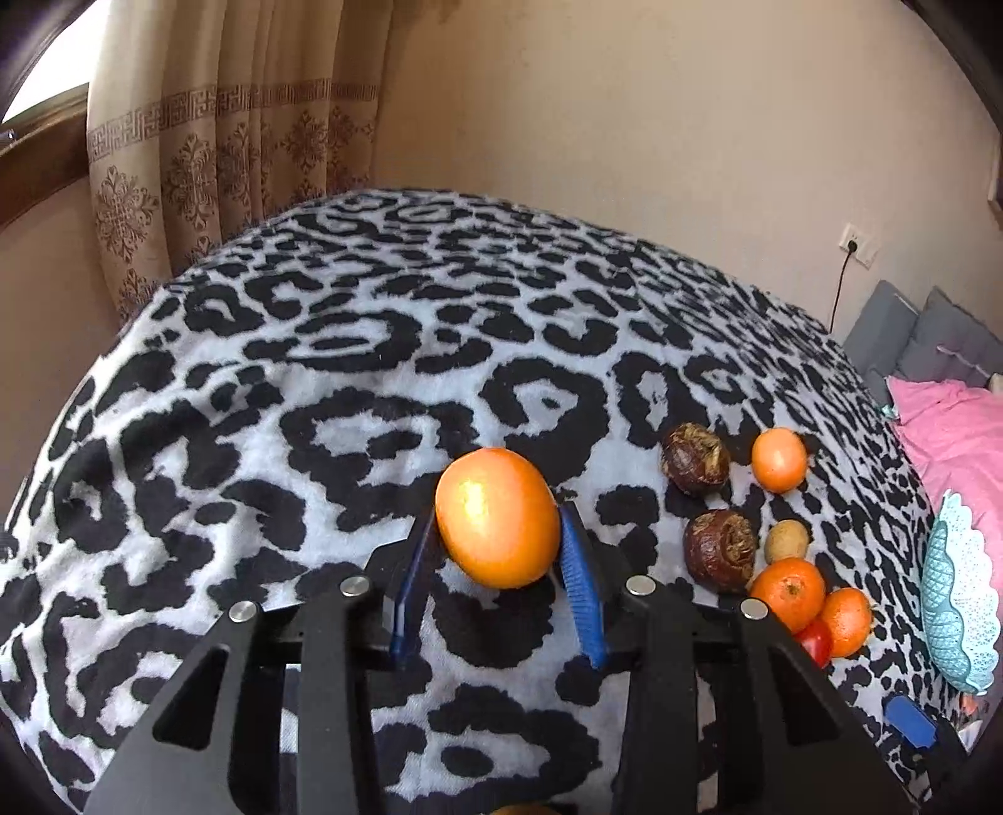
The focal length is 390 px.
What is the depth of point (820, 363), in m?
0.332
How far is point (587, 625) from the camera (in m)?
0.071
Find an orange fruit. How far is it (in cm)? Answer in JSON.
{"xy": [496, 510], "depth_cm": 10.2}
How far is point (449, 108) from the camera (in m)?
0.807
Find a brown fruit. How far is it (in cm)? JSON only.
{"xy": [719, 541], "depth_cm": 14.2}
